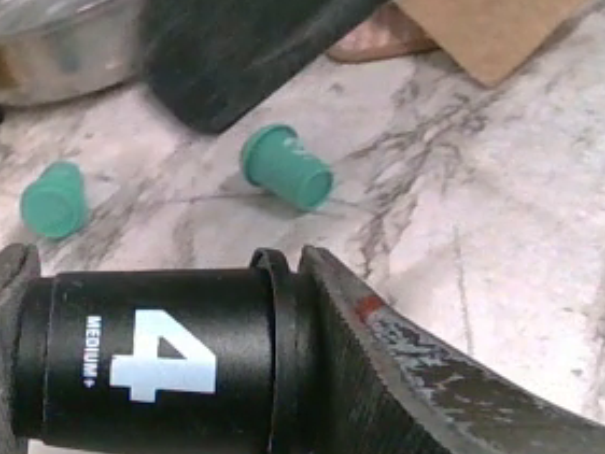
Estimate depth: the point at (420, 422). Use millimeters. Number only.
77
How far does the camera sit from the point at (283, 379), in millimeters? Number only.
118
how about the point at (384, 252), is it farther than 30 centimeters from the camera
Yes
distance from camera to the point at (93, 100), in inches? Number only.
22.4
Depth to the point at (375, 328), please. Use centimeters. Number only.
10.7
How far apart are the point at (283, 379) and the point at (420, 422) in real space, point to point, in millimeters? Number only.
43
